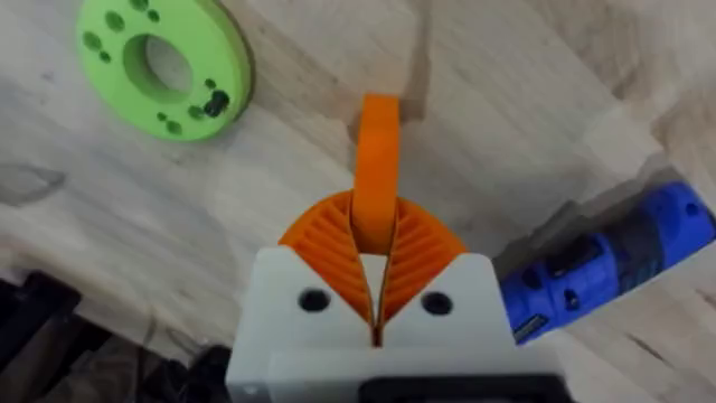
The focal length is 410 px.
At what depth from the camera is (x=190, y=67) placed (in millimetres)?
234

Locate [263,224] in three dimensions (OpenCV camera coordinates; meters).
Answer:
(-0.073, 0.021, 0.303)

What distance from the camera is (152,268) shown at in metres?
0.345

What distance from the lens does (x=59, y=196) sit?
0.308 metres

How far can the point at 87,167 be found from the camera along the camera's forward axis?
0.947 ft

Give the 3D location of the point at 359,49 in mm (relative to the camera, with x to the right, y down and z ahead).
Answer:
(-2, -79, 222)

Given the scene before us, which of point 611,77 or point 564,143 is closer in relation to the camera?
point 611,77

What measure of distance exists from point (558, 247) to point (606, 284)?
4.2cm

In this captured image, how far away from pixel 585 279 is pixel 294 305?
19.9cm

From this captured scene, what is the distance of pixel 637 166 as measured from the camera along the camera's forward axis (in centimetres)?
24.5

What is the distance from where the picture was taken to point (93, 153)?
0.281 meters

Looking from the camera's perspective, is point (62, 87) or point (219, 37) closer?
point (219, 37)

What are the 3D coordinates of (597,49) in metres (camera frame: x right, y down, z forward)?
(0.121, -0.075, 0.210)

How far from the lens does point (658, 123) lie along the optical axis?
229 mm

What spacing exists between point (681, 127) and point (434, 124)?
0.136 m

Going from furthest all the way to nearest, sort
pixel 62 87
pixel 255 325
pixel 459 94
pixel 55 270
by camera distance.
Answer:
pixel 55 270 → pixel 62 87 → pixel 459 94 → pixel 255 325

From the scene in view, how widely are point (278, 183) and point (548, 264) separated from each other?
0.188m

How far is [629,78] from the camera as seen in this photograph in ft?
0.709

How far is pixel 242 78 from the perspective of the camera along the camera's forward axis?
22.2 centimetres

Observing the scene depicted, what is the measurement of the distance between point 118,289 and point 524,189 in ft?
1.154

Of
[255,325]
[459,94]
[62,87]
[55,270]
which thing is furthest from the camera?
[55,270]

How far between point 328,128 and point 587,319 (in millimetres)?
256
